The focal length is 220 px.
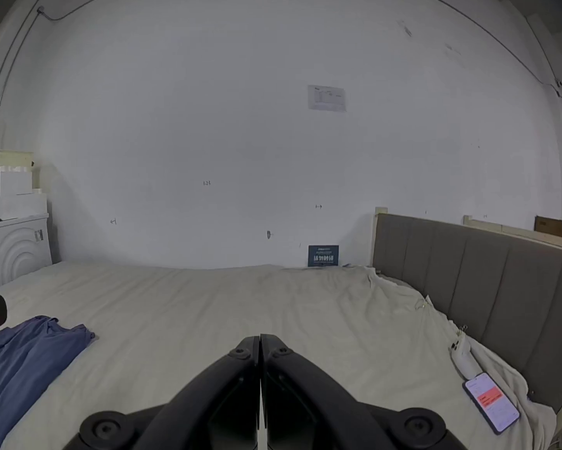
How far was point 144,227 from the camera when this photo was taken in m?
1.135

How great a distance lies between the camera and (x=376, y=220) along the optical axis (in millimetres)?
1128

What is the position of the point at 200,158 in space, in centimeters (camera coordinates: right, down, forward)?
(-43.2, -37.1, 112.3)

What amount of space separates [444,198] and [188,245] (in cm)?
166.8

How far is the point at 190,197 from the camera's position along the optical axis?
114.0 centimetres

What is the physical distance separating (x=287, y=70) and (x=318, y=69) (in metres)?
0.184

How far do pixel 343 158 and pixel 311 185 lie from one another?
241 mm

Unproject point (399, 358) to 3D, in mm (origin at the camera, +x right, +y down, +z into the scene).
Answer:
(284, 302, 404)

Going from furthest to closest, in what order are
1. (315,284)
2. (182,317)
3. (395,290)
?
(315,284), (395,290), (182,317)

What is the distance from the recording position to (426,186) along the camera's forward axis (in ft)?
4.039

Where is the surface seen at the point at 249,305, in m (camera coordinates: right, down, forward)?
(-0.105, 0.268, 0.700)

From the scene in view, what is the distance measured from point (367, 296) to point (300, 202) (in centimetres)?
62.2

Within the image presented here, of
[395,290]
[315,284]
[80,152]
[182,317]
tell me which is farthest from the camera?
[80,152]

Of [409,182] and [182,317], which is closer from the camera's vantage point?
[182,317]

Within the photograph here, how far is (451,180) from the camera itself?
1241 mm

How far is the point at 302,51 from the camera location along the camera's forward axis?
42.83 inches

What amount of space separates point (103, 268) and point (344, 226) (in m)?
1.396

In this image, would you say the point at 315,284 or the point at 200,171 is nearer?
the point at 315,284

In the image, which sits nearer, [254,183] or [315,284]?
[315,284]

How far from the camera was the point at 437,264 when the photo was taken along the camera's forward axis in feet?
2.003

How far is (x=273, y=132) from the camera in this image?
3.734 ft

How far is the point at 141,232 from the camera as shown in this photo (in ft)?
3.724

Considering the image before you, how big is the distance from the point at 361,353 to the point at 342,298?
1.008ft
